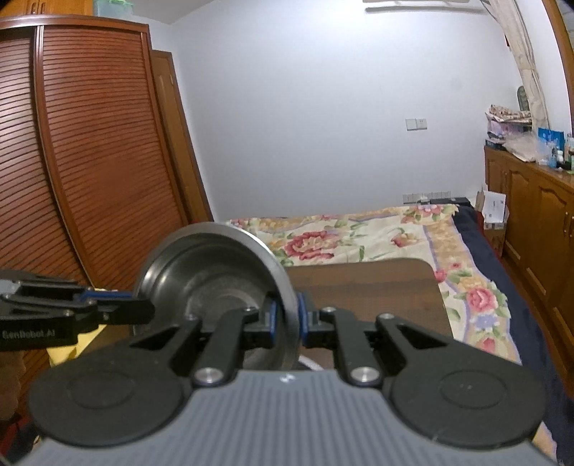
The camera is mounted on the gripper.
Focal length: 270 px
<question>Which has the lower depth value, the slatted wooden wardrobe at column 78, row 143 or point column 436, row 177? Return JSON.</question>
<answer>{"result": "slatted wooden wardrobe at column 78, row 143"}</answer>
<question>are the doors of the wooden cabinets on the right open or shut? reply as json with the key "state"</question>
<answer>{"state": "shut"}</answer>
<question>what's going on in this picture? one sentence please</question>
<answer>a dark gripper is in the foreground near a shiny rounded metal object, in a room with a floral-patterned sheet, a slatted wooden wardrobe and wooden cabinets along the right.</answer>
<question>How far into the scene is point column 410, row 95, counting from the camera in metres? No need to be exact. Return JSON.</question>
<answer>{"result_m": 1.7}</answer>
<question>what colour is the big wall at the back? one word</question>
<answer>white</answer>
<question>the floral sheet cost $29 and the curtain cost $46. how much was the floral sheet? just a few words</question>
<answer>it cost $29</answer>
